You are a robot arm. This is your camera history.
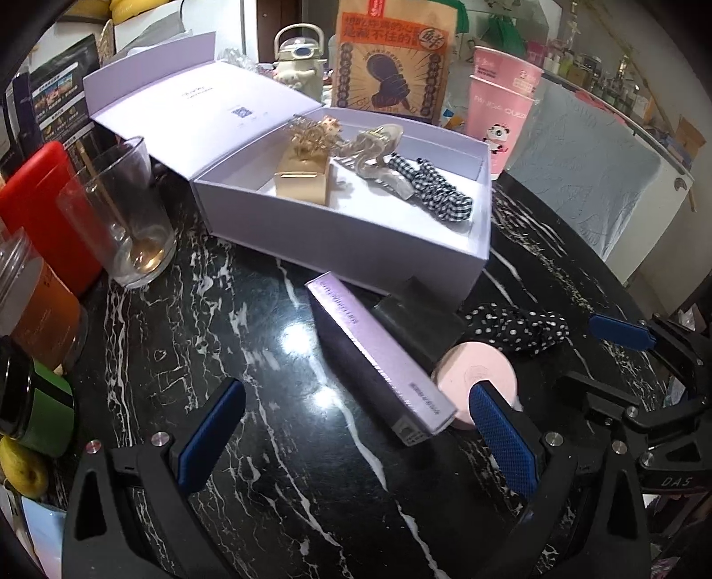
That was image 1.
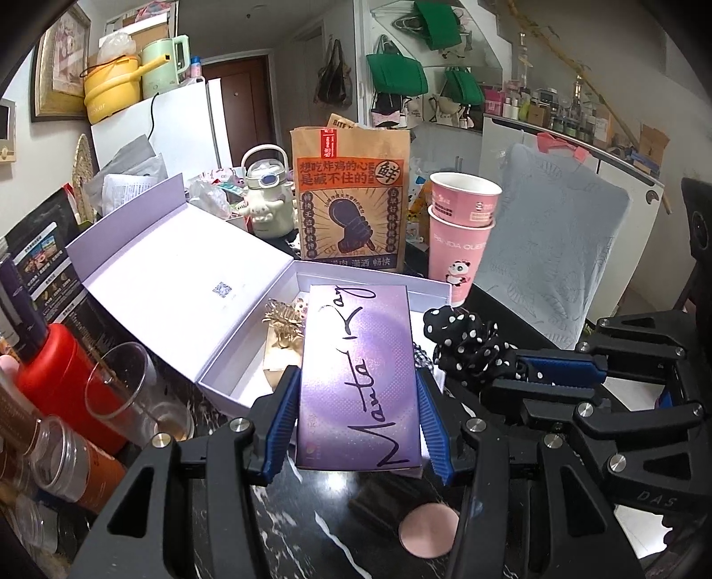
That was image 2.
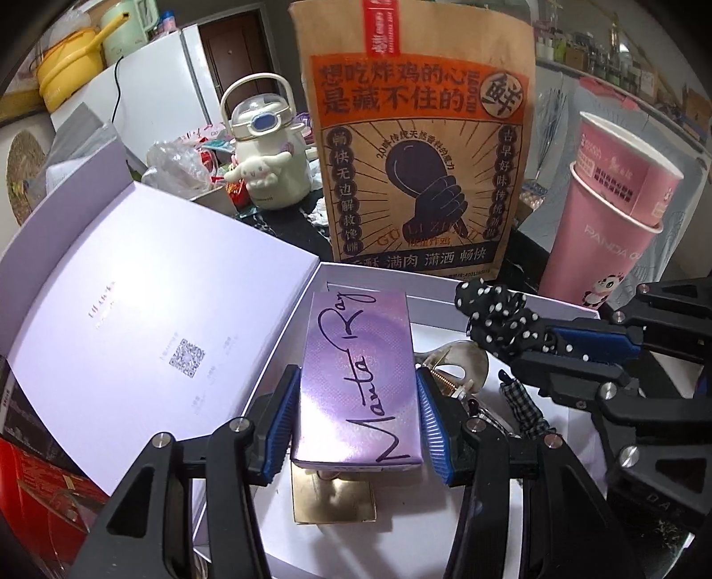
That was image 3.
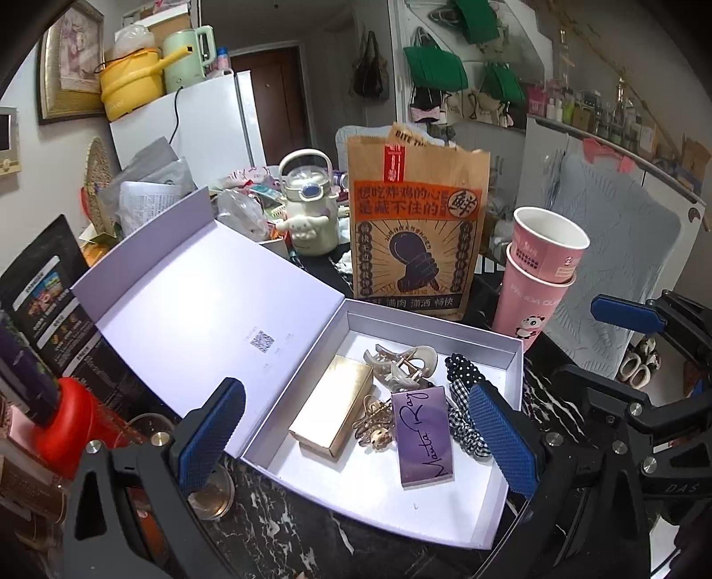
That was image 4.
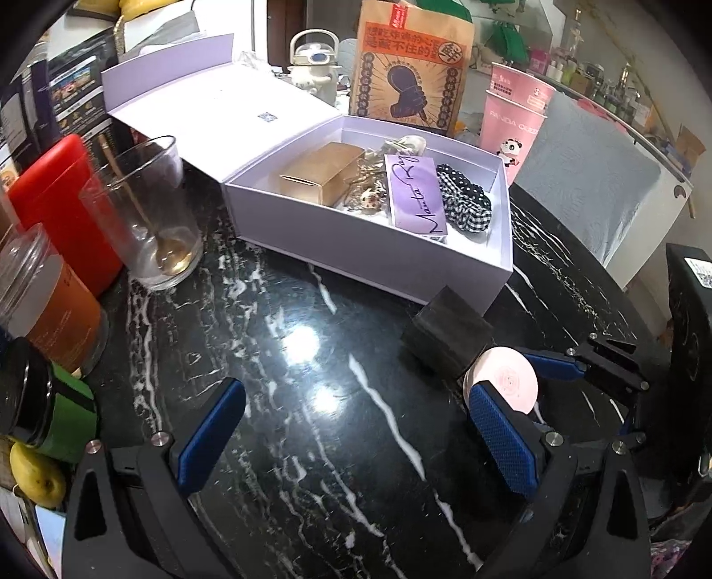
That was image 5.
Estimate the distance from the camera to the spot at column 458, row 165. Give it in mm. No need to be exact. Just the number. 301
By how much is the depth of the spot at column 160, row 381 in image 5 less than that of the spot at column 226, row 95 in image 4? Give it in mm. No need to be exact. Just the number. 475
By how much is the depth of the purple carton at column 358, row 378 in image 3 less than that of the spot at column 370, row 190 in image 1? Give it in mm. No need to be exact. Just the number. 151
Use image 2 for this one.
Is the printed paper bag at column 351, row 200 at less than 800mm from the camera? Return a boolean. true
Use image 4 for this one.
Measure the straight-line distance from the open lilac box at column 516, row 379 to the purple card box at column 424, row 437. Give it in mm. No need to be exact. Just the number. 117
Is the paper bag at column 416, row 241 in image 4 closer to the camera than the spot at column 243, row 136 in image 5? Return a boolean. false
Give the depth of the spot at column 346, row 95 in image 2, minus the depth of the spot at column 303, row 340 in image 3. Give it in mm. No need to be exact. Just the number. 1482
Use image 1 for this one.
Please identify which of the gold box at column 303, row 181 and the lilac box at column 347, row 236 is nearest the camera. lilac box
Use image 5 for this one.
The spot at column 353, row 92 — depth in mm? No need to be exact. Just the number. 284
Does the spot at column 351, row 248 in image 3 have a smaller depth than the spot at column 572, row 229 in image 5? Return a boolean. true
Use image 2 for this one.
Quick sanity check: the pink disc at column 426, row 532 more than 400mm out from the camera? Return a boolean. false
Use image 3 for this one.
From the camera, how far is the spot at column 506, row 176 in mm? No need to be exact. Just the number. 161
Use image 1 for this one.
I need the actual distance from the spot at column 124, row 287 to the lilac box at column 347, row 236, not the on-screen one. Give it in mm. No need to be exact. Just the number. 208
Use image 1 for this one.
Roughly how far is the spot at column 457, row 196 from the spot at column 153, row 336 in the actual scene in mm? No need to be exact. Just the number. 275
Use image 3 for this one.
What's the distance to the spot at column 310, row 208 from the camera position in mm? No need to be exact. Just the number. 352
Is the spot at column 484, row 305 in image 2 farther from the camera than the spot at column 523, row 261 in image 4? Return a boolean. true
